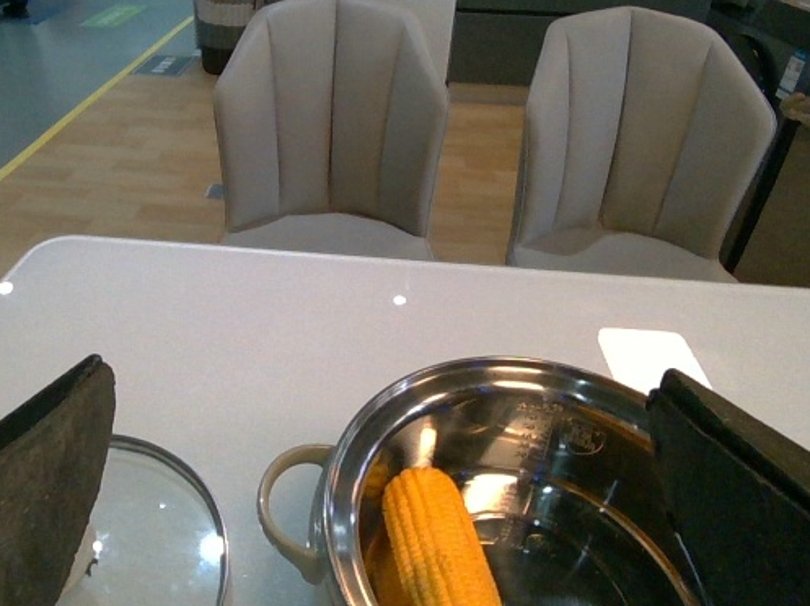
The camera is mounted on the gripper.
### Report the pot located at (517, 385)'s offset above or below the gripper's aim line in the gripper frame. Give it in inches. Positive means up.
-8.4

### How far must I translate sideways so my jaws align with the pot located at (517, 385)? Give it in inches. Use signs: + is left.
-4.6

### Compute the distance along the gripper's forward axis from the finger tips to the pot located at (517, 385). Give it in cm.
23.5

